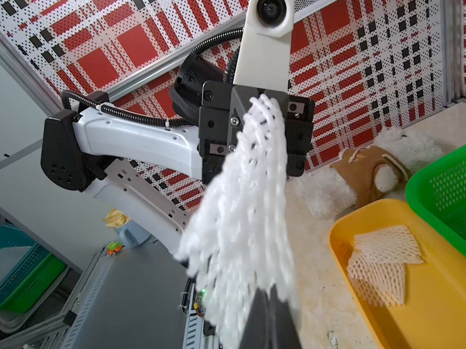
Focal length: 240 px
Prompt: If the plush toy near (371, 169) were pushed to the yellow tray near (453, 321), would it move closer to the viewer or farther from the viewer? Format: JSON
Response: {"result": "closer"}

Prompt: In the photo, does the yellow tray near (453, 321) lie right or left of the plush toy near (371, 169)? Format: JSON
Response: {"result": "right"}

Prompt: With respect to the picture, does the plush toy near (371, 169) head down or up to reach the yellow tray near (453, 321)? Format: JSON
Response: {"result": "down"}

